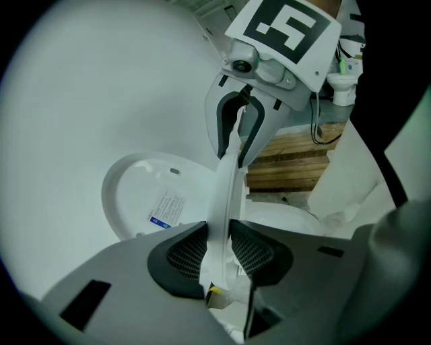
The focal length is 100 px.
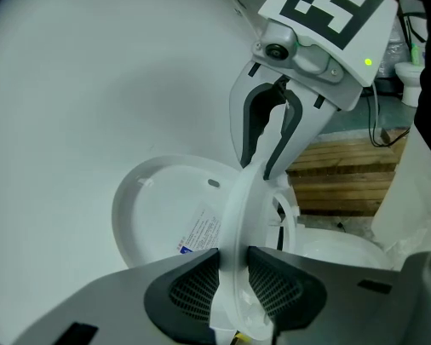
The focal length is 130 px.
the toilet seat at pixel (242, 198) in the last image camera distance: 12.3 centimeters.
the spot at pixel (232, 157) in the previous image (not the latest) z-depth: 13.9 centimeters.
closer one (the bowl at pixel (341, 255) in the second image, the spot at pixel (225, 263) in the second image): The spot at pixel (225, 263) in the second image.
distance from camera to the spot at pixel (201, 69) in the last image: 49.0 centimeters.
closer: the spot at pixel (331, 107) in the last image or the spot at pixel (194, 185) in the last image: The spot at pixel (331, 107) in the last image.
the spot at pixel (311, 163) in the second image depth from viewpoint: 96.0 centimeters.
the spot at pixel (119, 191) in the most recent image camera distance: 22.5 centimeters.
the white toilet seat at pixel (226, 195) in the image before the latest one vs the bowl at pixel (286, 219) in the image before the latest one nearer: The white toilet seat.
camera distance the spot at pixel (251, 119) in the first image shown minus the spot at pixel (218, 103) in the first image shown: 145.2 centimeters.
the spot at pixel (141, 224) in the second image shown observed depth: 25.0 centimeters.
